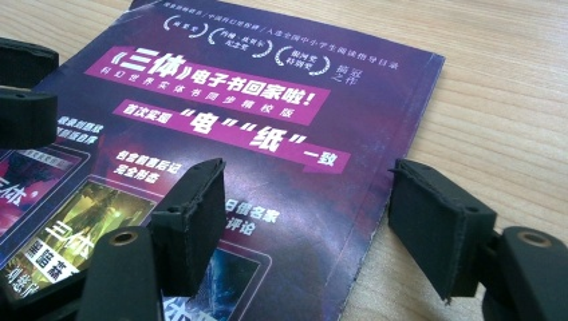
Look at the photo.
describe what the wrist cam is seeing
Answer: A dark purple printed item, like a magazine or book, lies on a light wood-grain surface. It has white Chinese text, some of it on magenta banners, and small cover pictures toward the lower left. Black gripper fingers reach into the frame from the bottom and the left edge.
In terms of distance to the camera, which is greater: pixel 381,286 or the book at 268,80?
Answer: the book at 268,80
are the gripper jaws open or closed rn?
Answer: Open
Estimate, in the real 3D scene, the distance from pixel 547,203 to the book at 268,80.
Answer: around 0.121 m
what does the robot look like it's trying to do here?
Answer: It seems to be reaching for the purple printed item, maybe to pick it up.
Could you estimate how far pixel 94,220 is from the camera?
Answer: around 0.111 m
